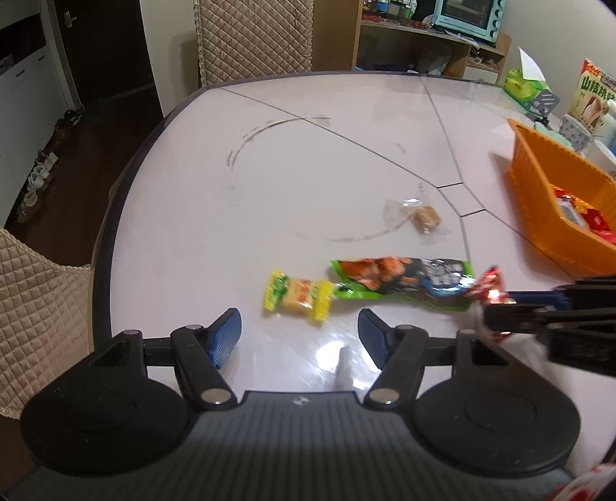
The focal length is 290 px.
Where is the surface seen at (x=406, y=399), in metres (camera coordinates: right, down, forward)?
(0.025, 0.037, 0.058)

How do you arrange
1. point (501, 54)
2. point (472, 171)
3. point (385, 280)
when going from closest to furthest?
point (385, 280) → point (472, 171) → point (501, 54)

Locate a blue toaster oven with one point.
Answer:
[468, 17]

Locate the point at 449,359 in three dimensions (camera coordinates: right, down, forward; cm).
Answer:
(5.0, 3.9, 8.1)

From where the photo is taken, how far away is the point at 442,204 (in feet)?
0.905

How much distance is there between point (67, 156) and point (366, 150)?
7.420 feet

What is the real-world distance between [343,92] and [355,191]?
0.250 meters

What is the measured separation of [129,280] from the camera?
0.696 feet

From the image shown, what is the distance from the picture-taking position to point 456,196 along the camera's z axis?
28.5 centimetres

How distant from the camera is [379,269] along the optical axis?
198mm

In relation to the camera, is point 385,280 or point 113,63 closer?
point 385,280

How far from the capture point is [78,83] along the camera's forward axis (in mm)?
1800

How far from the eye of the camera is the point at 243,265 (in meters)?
0.226

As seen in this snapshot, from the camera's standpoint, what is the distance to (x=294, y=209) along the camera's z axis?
26.3 centimetres

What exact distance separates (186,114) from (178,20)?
0.918 meters

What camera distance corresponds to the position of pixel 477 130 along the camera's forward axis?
1.293 feet

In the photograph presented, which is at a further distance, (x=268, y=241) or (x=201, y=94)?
(x=201, y=94)

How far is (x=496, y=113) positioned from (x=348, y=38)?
63.0 cm
